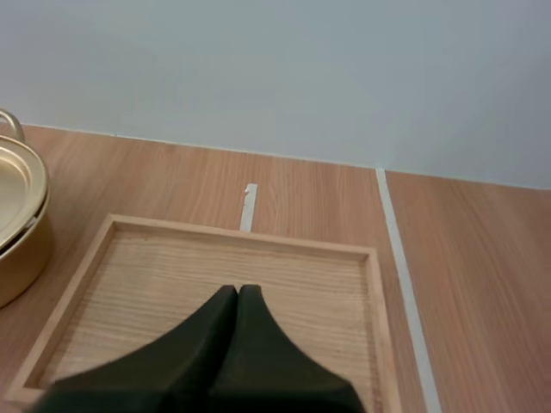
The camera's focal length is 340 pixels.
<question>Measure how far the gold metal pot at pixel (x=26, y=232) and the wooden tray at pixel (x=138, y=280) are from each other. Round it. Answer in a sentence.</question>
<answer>The distance of the gold metal pot at pixel (x=26, y=232) from the wooden tray at pixel (x=138, y=280) is about 9 cm.</answer>
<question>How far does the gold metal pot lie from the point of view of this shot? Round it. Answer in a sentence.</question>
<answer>The camera is separated from the gold metal pot by 24 cm.</answer>
